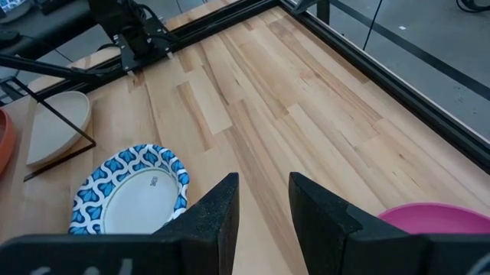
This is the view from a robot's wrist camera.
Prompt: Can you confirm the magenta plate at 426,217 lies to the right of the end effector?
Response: Yep

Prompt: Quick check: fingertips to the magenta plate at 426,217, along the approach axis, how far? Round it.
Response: The magenta plate at 426,217 is 14 cm ahead.

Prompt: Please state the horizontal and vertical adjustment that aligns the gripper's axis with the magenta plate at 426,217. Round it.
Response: The gripper should go 20 cm right and 13 cm down.

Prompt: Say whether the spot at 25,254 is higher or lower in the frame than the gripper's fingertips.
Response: The spot at 25,254 is lower in the frame.

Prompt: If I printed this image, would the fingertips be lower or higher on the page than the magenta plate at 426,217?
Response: The fingertips are higher in the image.

